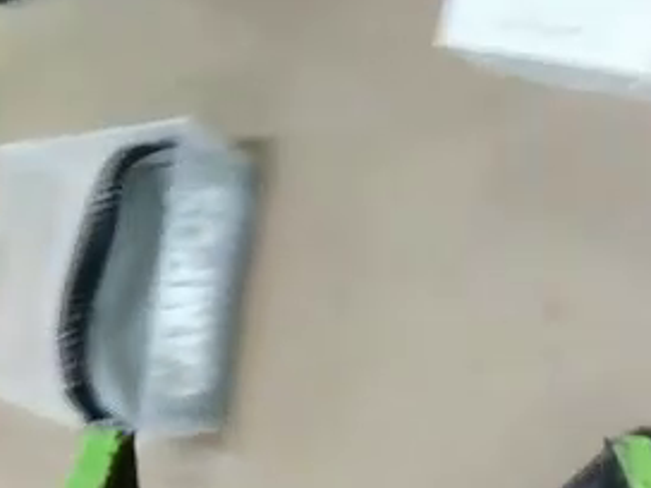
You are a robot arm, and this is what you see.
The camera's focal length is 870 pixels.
Q: Check the photo: how much farther is point (22, 25) than point (501, 369) in millimeters?
A: Approximately 468 mm.
Q: What's the z-distance of point (367, 348) from the camera in millimeters?
A: Point (367, 348) sits about 513 mm away.
Q: depth of the box at pixel (582, 29)
Use millimeters.
A: The camera is 370 mm from the box at pixel (582, 29).
Q: I'm checking: point (307, 328) further than 400 mm from the camera? Answer yes or no.
A: yes
Q: distance camera point (647, 238)
Use millimeters.
A: I'd estimate 406 mm.
Q: Let me know the depth of point (487, 39). Use millimeters.
A: Looks like 406 mm.
Q: Judging from the image, how far is the box at pixel (582, 29) from point (609, 264) in millimeters?
A: My estimate is 120 mm.
